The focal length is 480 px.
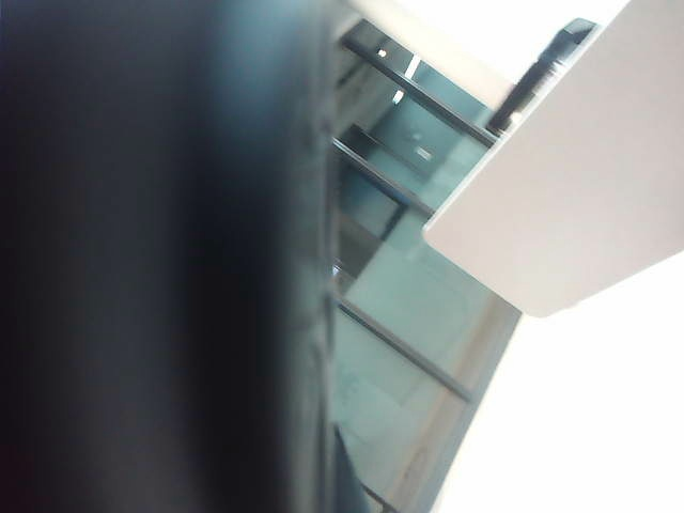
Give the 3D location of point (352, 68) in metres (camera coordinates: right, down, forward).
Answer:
(0.034, -1.585, 4.152)

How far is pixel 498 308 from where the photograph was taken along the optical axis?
373.8 cm

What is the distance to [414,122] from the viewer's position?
4069mm

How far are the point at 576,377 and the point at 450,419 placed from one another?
9.541ft

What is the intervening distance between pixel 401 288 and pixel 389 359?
21.89 inches

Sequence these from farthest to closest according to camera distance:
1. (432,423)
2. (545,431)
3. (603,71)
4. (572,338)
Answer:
(432,423) → (572,338) → (545,431) → (603,71)

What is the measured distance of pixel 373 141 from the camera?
4034 millimetres

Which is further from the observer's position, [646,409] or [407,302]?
[407,302]

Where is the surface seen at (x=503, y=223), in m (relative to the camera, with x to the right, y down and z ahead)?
(0.281, -0.056, 0.877)

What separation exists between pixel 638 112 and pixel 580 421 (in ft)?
1.46

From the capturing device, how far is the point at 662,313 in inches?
28.46

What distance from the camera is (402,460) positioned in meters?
3.45

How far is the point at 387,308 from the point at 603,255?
2955 mm

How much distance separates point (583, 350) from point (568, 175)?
325 millimetres

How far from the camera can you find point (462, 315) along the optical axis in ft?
12.26

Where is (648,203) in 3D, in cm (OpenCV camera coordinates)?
(42.7, -7.3, 69.6)

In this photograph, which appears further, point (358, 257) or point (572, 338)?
point (358, 257)

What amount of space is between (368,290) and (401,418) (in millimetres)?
969

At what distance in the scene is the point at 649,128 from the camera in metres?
0.62

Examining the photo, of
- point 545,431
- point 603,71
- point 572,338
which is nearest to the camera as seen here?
point 603,71

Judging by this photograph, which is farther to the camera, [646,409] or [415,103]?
[415,103]

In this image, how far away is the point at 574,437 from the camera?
0.72m

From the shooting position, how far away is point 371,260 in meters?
3.83
